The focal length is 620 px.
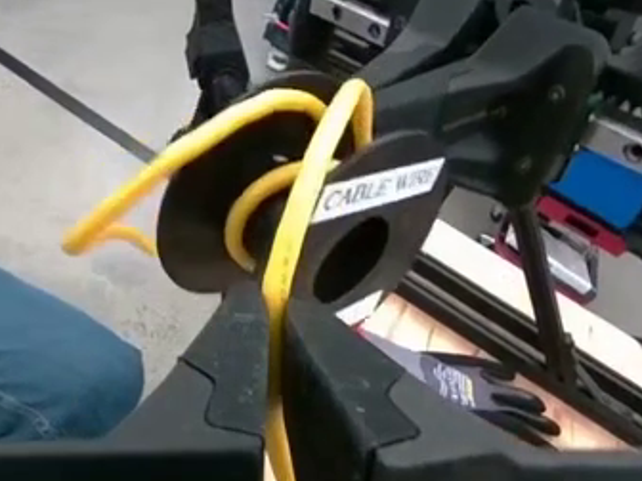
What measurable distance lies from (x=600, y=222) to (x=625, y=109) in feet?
6.78

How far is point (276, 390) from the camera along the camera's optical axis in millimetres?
95

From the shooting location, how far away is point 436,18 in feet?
0.66

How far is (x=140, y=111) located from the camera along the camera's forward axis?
2.07 m

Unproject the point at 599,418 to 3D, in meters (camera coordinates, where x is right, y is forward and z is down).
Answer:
(0.280, 0.699, 0.182)

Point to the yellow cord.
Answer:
(245, 111)

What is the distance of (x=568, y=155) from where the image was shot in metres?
0.20

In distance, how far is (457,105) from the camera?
0.18 metres

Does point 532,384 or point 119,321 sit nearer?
point 532,384

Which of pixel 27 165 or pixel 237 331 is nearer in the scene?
pixel 237 331

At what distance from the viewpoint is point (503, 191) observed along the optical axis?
214 mm

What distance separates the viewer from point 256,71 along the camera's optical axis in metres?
2.55

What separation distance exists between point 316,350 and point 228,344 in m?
0.01

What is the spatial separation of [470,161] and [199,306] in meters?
1.43

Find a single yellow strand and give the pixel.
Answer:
(274, 273)

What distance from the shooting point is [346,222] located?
130 millimetres

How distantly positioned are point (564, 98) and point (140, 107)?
2.06 metres

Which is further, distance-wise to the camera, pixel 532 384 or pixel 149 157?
pixel 149 157

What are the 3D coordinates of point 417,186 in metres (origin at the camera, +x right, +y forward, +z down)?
(0.021, 0.146, -0.013)
